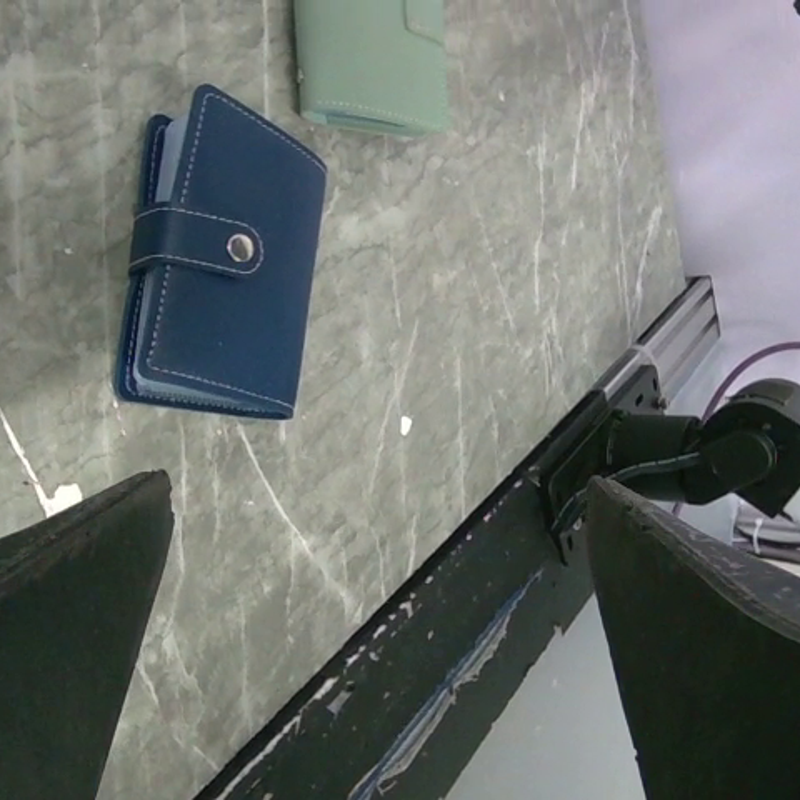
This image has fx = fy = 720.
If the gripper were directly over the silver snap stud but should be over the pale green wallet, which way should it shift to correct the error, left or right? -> right
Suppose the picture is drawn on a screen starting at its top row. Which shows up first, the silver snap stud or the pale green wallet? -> the pale green wallet
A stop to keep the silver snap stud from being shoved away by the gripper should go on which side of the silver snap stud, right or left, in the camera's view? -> left
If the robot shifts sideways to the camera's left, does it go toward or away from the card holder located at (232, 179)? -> toward
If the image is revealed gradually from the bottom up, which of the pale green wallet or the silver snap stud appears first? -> the silver snap stud
